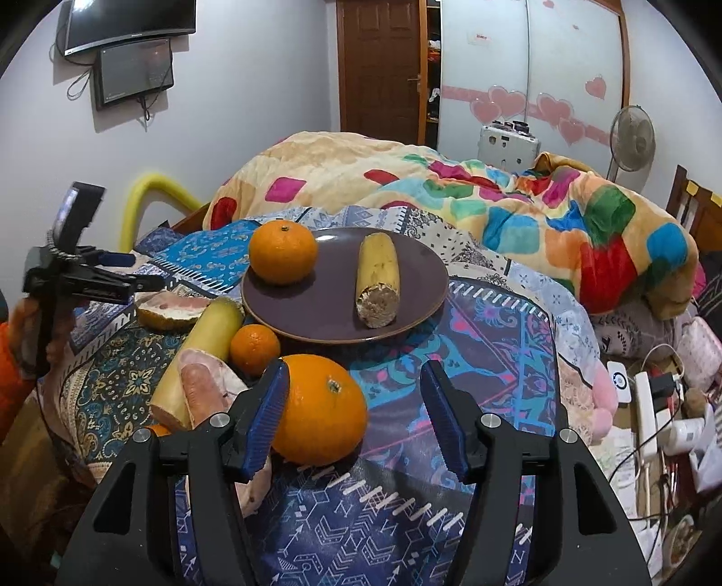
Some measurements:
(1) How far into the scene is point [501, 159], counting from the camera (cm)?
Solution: Approximately 131.5 cm.
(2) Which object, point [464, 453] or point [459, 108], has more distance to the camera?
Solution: Point [459, 108].
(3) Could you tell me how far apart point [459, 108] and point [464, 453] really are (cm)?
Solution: Approximately 211.0 cm.
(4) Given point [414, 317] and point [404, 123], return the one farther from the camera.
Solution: Point [404, 123].
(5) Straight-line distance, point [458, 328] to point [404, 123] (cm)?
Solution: Approximately 259.6 cm.
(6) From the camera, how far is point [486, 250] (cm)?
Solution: Approximately 43.4 cm.
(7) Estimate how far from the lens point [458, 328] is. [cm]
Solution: Approximately 22.7 cm.
